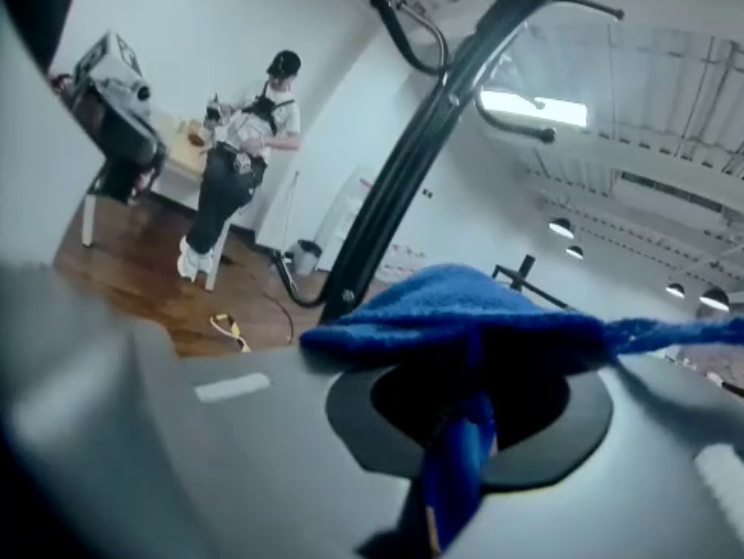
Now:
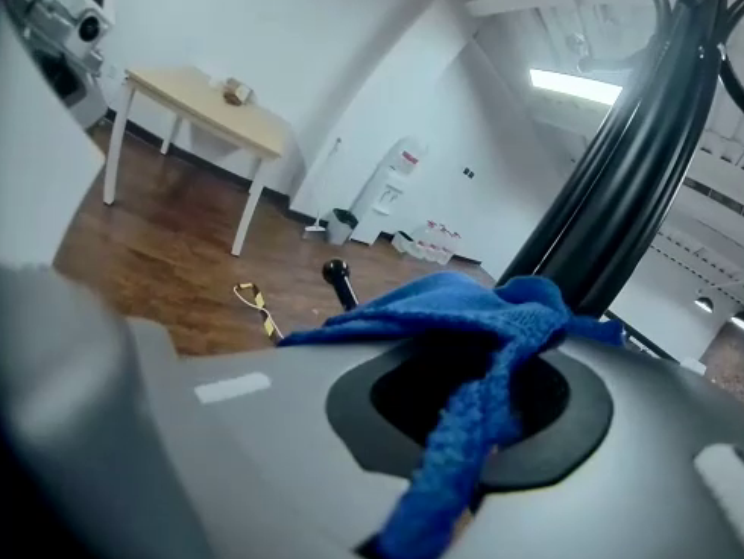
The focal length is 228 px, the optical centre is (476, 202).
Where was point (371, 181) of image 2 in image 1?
[332, 210]
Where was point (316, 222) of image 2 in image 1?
[282, 254]
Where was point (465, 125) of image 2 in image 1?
hidden
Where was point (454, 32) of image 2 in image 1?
[401, 61]
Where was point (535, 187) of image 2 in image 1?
[496, 201]
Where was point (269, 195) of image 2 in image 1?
[236, 231]
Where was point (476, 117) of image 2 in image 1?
hidden
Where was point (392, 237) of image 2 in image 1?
hidden
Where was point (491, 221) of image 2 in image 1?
[455, 237]
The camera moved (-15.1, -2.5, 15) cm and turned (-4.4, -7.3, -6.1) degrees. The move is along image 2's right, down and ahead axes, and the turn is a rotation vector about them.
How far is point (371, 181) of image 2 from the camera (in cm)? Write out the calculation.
Match in image 1: (332, 210)
Lens distortion: too large to triangulate
Depth by eye ≈ 232.6 cm
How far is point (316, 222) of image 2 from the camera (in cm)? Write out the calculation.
Match in image 1: (282, 254)
Lens distortion: too large to triangulate
Depth by eye ≈ 197.3 cm
